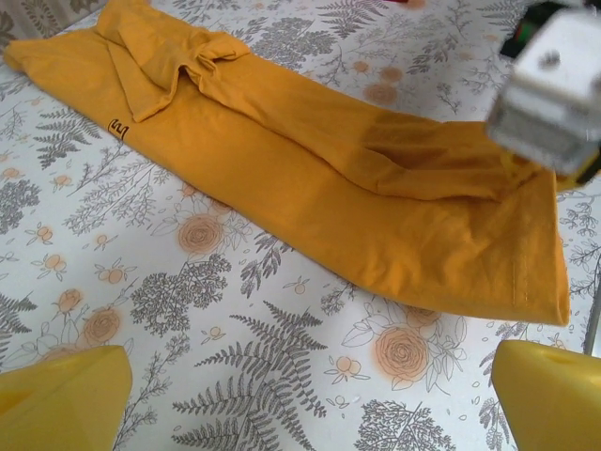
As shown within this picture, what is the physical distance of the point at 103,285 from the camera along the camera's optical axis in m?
0.30

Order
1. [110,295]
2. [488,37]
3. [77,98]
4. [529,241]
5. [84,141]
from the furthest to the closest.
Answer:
[488,37] > [77,98] > [84,141] > [110,295] > [529,241]

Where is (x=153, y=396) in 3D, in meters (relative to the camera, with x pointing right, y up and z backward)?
(-0.106, -0.120, -0.255)

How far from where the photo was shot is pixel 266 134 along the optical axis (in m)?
0.38

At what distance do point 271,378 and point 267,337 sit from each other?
0.03 meters

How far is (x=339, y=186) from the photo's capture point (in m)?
0.34

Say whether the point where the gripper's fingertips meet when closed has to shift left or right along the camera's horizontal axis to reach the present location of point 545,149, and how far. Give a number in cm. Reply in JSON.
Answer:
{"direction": "right", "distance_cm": 9.6}

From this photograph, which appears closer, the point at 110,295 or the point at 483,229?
the point at 483,229

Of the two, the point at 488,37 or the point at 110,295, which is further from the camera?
the point at 488,37

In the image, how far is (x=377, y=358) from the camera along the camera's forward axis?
0.871 feet

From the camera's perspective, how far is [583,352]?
264 mm

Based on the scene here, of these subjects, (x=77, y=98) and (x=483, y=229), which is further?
(x=77, y=98)

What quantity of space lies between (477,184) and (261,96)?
0.25m

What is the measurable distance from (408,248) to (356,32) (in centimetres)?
34.9

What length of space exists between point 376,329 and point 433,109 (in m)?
0.26

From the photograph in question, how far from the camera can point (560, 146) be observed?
14.1 centimetres

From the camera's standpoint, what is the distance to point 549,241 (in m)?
0.21

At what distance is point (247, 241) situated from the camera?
0.32 metres

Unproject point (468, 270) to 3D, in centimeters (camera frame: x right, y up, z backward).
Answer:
(10.7, -2.9, -23.8)

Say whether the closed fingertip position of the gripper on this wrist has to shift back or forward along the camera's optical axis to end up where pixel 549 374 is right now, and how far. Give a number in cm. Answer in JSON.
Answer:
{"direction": "back", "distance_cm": 2.0}

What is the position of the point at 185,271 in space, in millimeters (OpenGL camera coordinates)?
(-99, -38, -307)

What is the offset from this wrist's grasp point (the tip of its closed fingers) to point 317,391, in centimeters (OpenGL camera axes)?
(0.8, -8.1, -16.1)

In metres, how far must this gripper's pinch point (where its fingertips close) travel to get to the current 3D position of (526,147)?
0.13

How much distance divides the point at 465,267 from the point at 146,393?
0.777 feet

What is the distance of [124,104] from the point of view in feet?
1.34

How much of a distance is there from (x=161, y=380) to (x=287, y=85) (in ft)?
1.08

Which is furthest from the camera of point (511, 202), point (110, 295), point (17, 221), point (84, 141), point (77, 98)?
point (77, 98)
